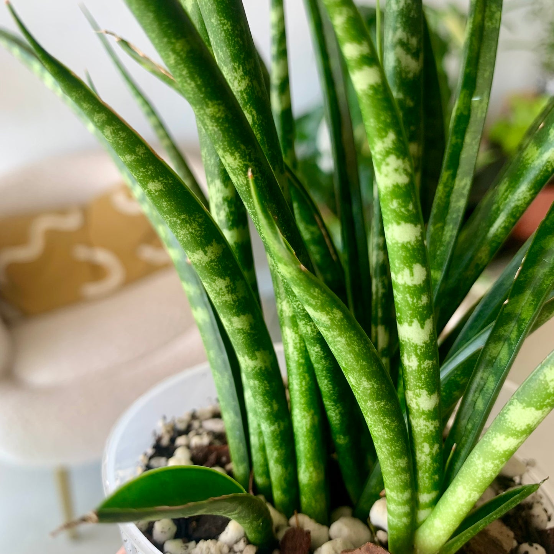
Measured from the camera, the farther of the green leaf @ x=205, y=265 and point x=299, y=380 is point x=299, y=380.
Measured from the camera, the farther of the small white pebble @ x=350, y=531 and point x=406, y=198 is the small white pebble @ x=350, y=531.
The camera sees point x=405, y=214 at a depth of 17.9 cm.
Measured in 3D, the distance from point x=299, y=380 to the small white pebble @ x=350, y=531 is 5.2 cm.
The 3D distance between point x=406, y=198 and the green leaf @ x=205, y=265 comes to 5.3 cm.
Measured from the camera, point x=232, y=8 is 17.8 cm away.
